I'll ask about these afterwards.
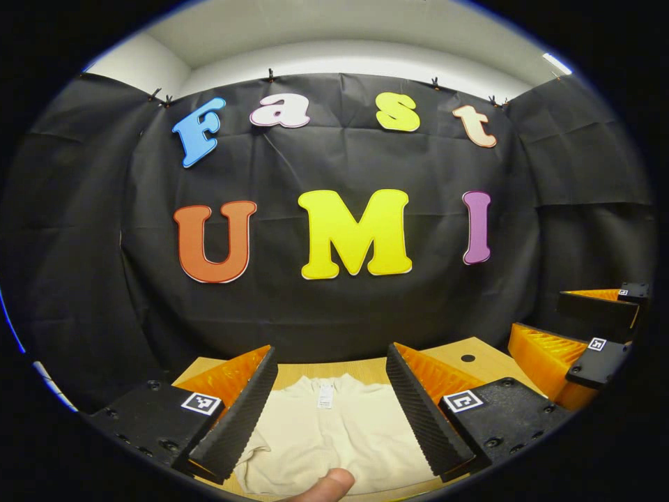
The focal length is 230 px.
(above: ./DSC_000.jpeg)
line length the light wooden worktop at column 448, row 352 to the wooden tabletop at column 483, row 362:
6 inches
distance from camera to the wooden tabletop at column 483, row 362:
19 inches
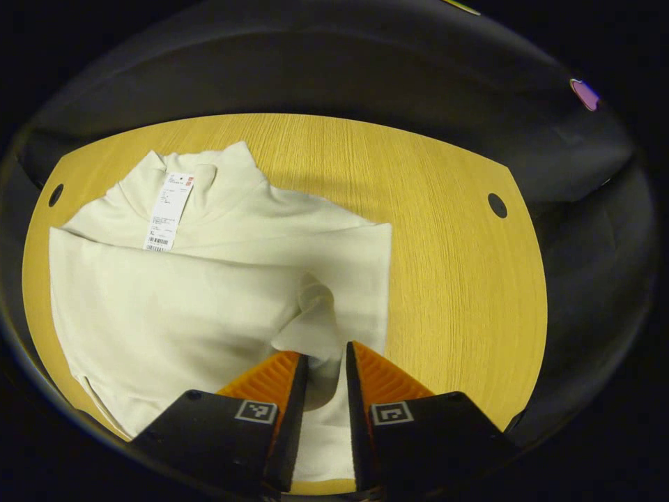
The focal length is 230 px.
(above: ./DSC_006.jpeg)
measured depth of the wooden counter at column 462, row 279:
10 inches
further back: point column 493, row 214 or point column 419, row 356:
Point column 493, row 214
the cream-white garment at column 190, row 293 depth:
7 inches
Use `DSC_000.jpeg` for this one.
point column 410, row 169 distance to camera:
26 inches
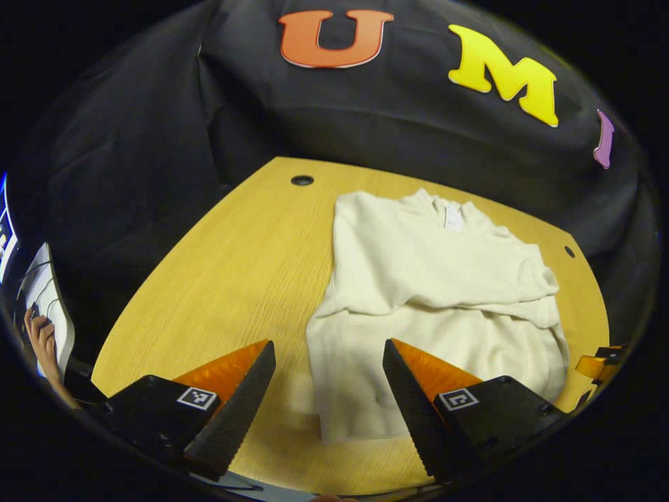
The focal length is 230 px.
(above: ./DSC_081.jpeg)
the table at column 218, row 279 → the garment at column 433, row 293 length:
12 inches
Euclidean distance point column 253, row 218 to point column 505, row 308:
19 inches
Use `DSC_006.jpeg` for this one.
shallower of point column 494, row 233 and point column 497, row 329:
Point column 497, row 329
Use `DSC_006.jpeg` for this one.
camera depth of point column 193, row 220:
8 inches
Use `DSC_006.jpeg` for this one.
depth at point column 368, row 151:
12 inches
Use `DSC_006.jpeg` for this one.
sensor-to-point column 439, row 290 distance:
10 inches
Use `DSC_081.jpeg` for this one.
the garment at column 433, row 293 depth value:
10 inches
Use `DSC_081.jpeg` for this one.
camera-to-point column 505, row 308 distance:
10 inches
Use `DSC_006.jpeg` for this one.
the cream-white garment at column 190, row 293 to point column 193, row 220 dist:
4 inches
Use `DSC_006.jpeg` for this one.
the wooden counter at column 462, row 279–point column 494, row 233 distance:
5 inches
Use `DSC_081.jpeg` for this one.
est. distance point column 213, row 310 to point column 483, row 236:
19 inches
